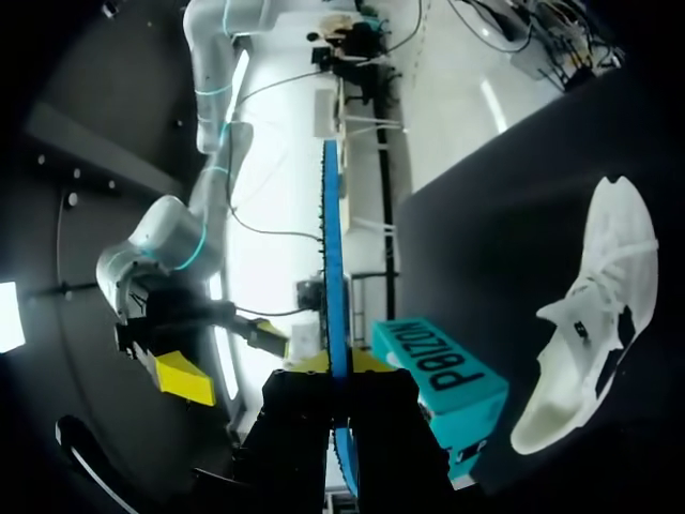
### Camera-to-spot at pixel [360, 215] range? (Unit: mm) Digits only.
3156

### How far is the spot at pixel [517, 186] to the spot at pixel [394, 359]? (Unit: mm) Digits only.
493

### I want to know how far the spot at pixel [484, 189] is from the camera. (Unit: mm) Digits only.
344

### If I'm looking through this camera, how far away is the spot at pixel [248, 115]? (Unit: mm) Digits only.
2879

